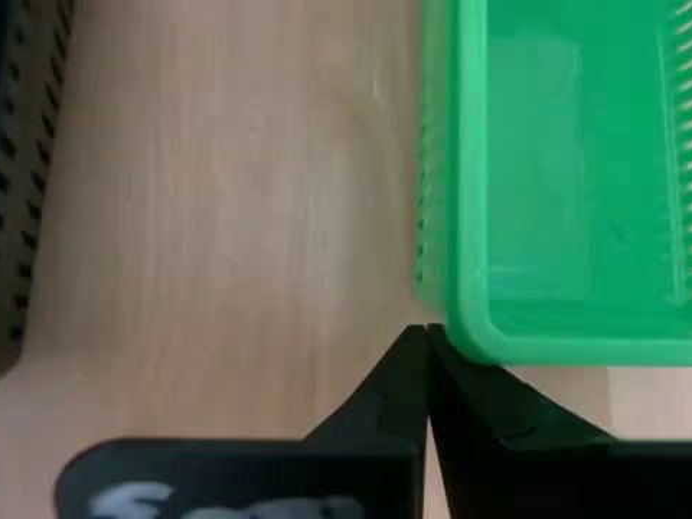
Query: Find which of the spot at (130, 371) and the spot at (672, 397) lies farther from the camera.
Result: The spot at (672, 397).
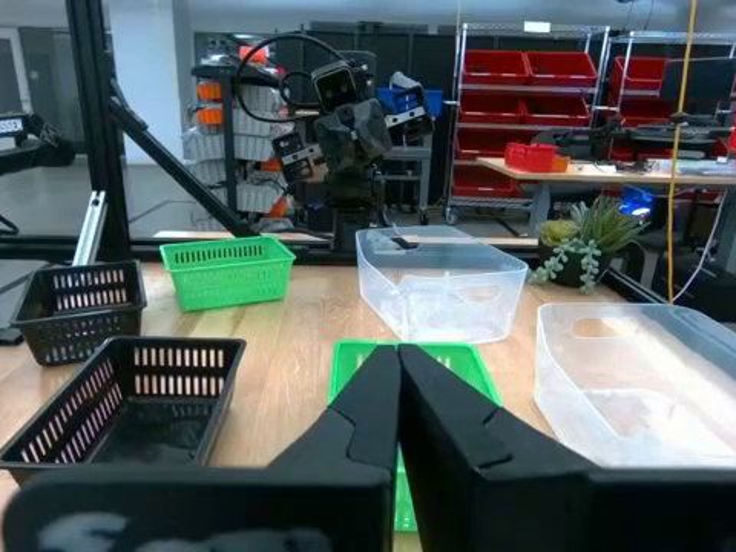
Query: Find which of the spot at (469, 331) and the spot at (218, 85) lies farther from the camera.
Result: The spot at (218, 85).
